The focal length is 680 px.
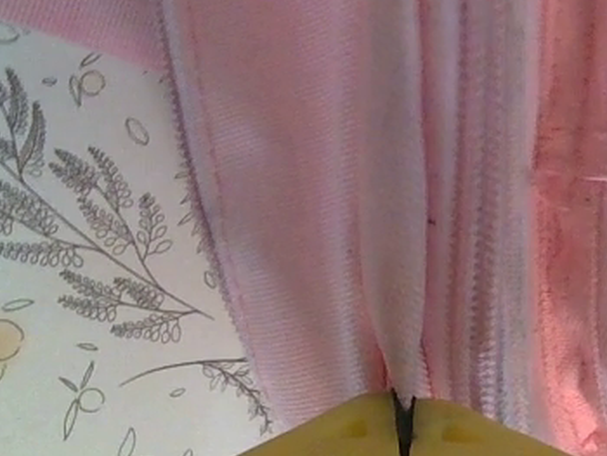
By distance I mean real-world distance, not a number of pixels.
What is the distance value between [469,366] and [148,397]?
11.5 centimetres

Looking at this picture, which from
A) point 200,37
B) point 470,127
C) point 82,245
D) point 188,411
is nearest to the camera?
point 470,127

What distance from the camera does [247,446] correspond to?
0.719 feet

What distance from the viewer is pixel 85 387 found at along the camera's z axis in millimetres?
192

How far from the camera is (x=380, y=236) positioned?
4.50 inches

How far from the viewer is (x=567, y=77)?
0.415 feet

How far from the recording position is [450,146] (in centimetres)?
10.5

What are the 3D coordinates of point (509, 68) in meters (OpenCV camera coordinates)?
(0.032, -0.025, 0.101)

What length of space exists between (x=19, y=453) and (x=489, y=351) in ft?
0.435

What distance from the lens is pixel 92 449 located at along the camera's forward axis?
196 millimetres

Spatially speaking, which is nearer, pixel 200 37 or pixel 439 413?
pixel 439 413

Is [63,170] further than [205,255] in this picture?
No

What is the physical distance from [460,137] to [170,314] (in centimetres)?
11.9

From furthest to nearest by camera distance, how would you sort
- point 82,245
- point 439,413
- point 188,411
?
point 188,411 → point 82,245 → point 439,413

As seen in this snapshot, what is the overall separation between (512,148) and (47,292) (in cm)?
12.9

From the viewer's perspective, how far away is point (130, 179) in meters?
0.186

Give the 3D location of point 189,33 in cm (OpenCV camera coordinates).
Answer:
(-2.6, -4.6, 16.1)

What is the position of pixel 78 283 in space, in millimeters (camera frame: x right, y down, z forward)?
(-58, 14, 185)

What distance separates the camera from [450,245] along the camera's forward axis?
0.360 ft

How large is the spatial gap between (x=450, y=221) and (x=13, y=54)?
4.60 inches

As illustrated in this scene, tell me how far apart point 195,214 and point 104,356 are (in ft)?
0.147

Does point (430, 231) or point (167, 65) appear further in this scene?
point (167, 65)

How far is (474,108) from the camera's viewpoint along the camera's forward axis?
4.05 inches
